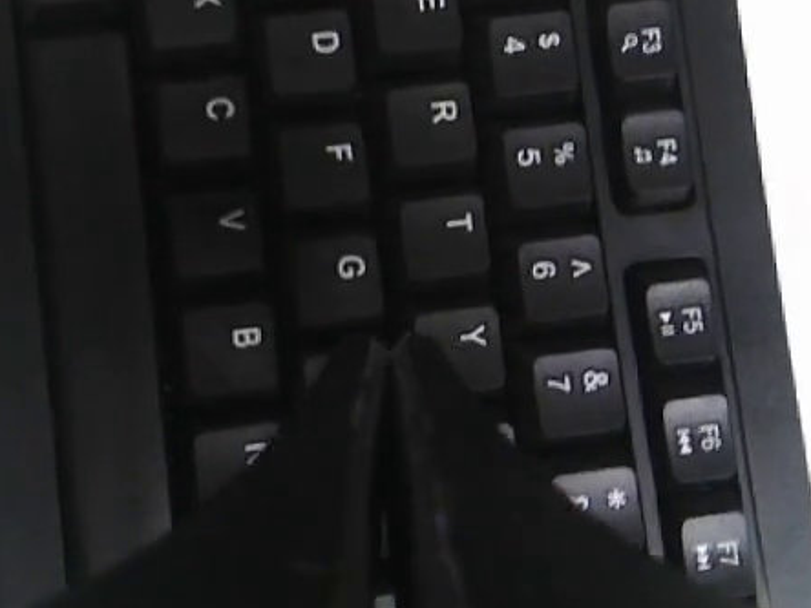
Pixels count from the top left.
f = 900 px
wrist-cam vertical offset from the tool axis to the keyboard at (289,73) ... up: 1.6 inches
the keyboard distance to camera ... 6.0 inches
the keyboard offset left or right of the gripper ... left: 0.6 inches
